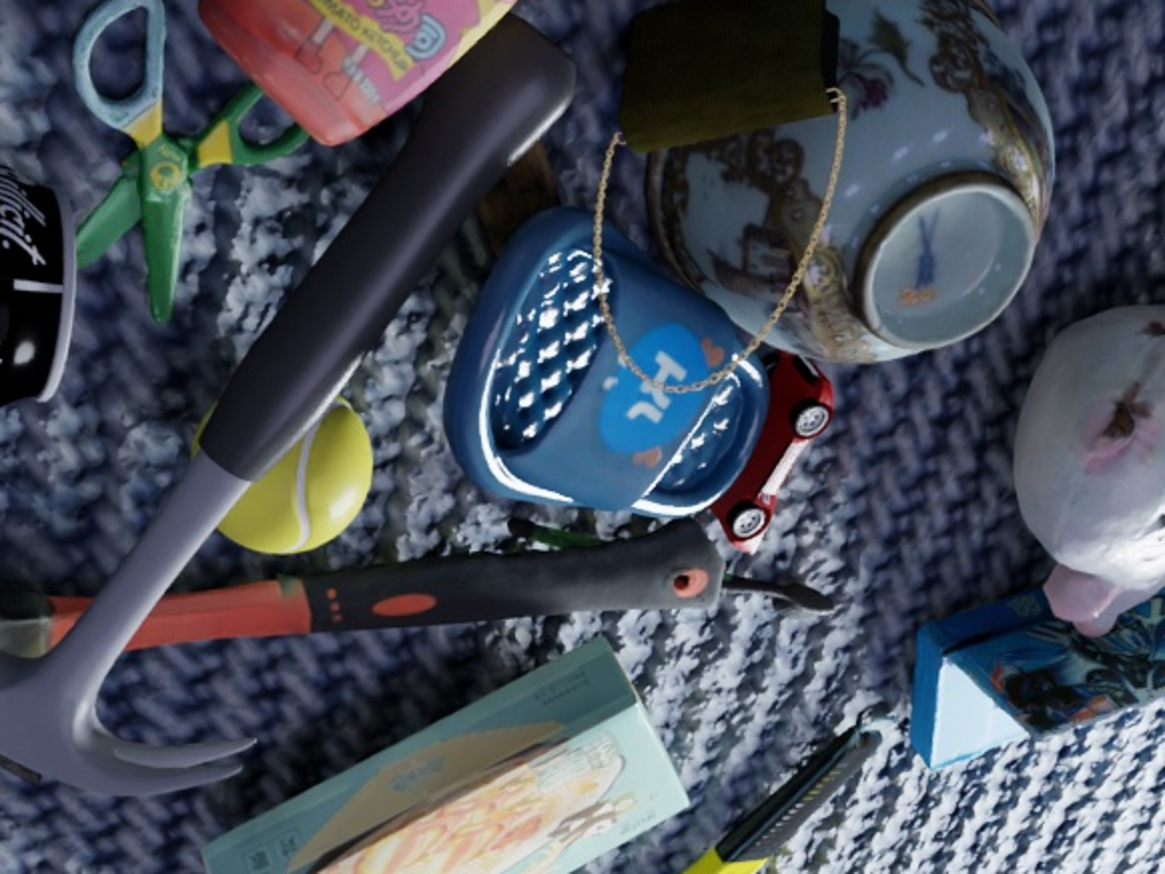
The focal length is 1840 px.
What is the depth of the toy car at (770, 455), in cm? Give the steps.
Opposite edges: (811, 362), (735, 550)
Real span: about 8.7 cm
Span in pixels = sqrt((811 - 735)^2 + (550 - 362)^2) = 203 px
Depth = focal length * real span / span in pixels = 1840 * 8.7 / 203 = 78.9 cm
